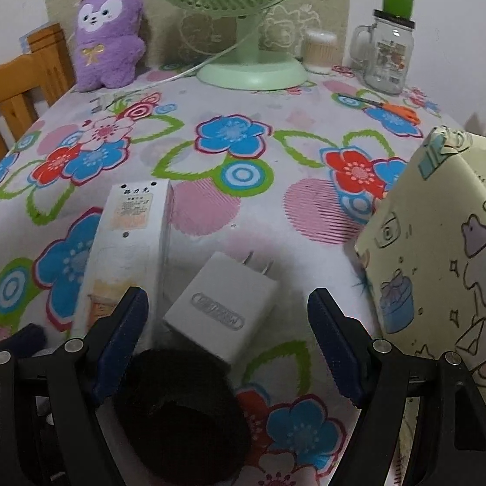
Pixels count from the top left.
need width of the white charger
3.8 cm
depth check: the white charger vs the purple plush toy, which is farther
the purple plush toy
